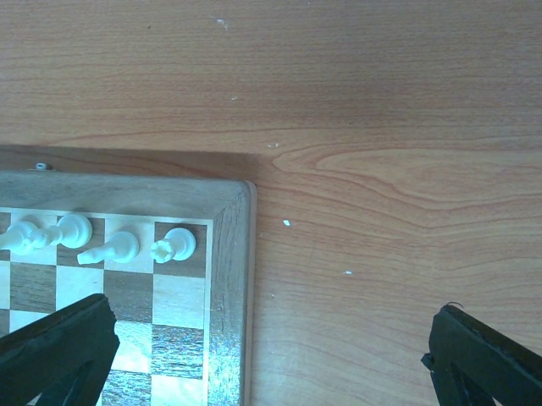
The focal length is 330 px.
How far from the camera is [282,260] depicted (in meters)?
0.204

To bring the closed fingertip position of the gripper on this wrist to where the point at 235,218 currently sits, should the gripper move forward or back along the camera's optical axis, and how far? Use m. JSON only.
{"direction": "forward", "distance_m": 0.086}

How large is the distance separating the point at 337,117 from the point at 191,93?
9.1cm

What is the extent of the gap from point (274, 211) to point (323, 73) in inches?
3.43

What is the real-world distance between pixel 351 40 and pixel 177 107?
11.2cm

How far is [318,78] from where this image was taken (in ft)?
0.644

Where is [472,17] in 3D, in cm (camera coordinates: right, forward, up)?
(11.3, 18.4, 10.4)

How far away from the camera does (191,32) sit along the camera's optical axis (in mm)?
204

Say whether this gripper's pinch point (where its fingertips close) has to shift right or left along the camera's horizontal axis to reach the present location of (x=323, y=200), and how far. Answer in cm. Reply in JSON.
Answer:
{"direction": "right", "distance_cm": 3.0}

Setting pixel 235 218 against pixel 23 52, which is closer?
pixel 235 218

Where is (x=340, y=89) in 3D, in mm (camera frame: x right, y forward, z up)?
(41, 195, 67)

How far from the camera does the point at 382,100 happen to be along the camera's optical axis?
193 millimetres

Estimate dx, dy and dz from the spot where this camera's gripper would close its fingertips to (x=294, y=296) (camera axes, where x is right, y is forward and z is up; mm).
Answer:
(13, 109, -24)

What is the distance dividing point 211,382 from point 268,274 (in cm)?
6.9

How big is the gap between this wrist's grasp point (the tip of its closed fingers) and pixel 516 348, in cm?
5.7

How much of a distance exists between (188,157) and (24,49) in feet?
0.439

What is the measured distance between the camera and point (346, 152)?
197 mm

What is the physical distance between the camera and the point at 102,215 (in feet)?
0.625

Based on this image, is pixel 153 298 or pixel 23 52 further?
pixel 23 52

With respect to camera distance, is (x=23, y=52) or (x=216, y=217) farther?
(x=23, y=52)

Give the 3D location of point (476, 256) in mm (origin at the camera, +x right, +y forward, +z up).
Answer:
(119, 191, -32)

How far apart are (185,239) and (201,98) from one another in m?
0.089

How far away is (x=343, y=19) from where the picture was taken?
0.632 feet

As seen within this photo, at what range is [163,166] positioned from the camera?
21.0cm

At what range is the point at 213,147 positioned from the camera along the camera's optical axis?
0.206 meters
